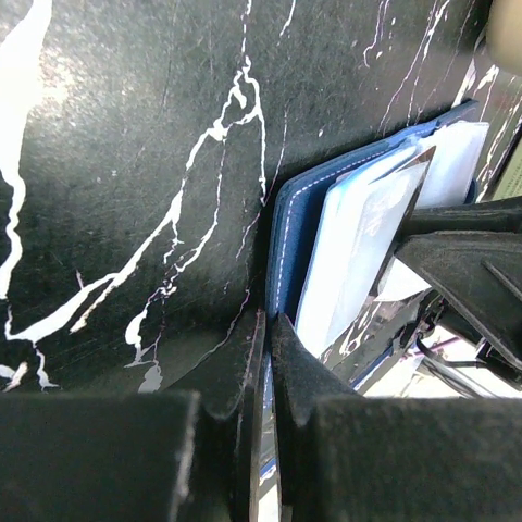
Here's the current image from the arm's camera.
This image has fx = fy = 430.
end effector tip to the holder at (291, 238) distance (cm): 3.7
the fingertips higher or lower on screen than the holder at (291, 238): lower
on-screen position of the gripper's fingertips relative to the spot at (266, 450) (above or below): above
